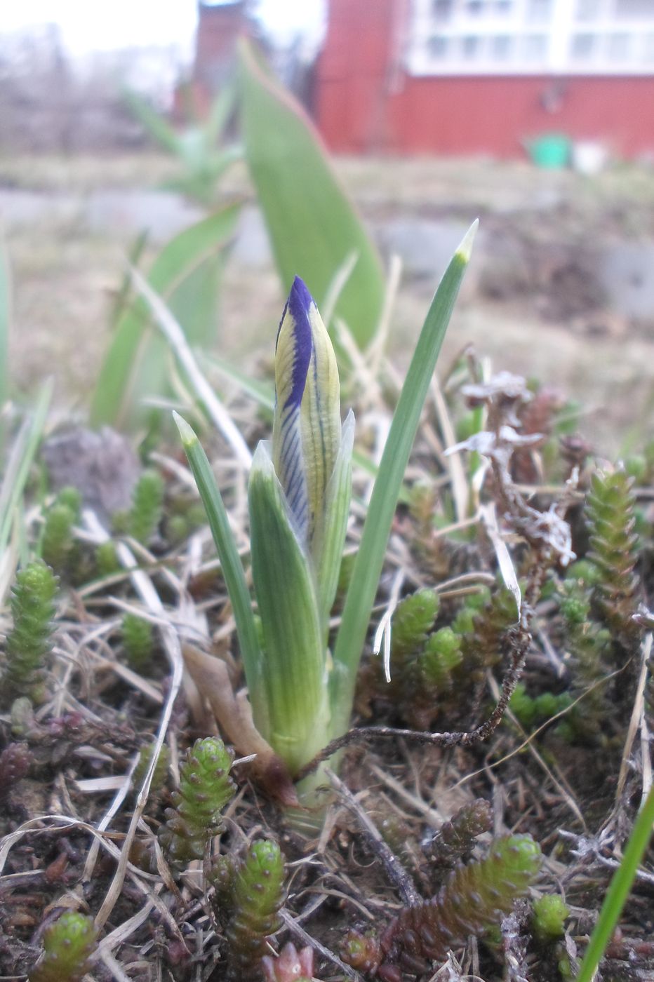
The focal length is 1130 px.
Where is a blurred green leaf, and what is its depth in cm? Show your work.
Location: (304, 200)
Endpoints: (243, 41), (366, 341)
Span in the image = sqrt((366 - 243)^2 + (341 - 41)^2) = 324 px
True span: about 10.1 cm
Depth = focal length * true span / span in the image = 1130 * 10.1 / 324 = 35.2 cm
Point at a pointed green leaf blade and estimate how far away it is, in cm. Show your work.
Location: (390, 489)
Endpoints: (335, 733), (472, 226)
Span in the image = sqrt((472 - 335)^2 + (733 - 226)^2) = 525 px
True span: about 8.6 cm
Depth = focal length * true span / span in the image = 1130 * 8.6 / 525 = 18.5 cm
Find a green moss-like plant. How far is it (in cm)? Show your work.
Location: (614, 549)
Endpoints: (608, 473), (624, 640)
Span in the image = sqrt((624 - 608)^2 + (640 - 473)^2) = 168 px
True span: about 3.1 cm
Depth = focal length * true span / span in the image = 1130 * 3.1 / 168 = 20.9 cm
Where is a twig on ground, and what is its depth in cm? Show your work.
Location: (377, 842)
Endpoints: (327, 767), (417, 903)
Span in the image = sqrt((417 - 327)^2 + (903 - 767)^2) = 163 px
True span: about 2.7 cm
Depth = focal length * true span / span in the image = 1130 * 2.7 / 163 = 18.7 cm
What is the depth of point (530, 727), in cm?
21.5
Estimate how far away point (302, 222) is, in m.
0.35
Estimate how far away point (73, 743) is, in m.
0.20
